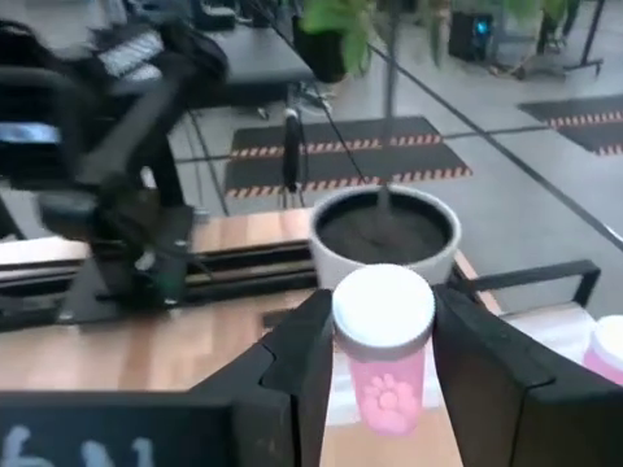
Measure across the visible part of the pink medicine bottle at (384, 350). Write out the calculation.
Actual size ≈ 2.1 cm
Edge pixels: (343, 350), (423, 350)
Size in pixels = 423 - 343 = 80 px
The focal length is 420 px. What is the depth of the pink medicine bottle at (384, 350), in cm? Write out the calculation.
Distance = focal length × actual size / size in pixels = 420 × 2.1 / 80 = 11.0 cm
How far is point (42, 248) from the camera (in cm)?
54.7
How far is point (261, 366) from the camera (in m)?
0.065
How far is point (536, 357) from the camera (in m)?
0.069
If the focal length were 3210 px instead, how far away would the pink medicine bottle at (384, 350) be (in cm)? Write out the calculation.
Distance = focal length × actual size / size in pixels = 3210 × 2.1 / 80 = 84.3 cm
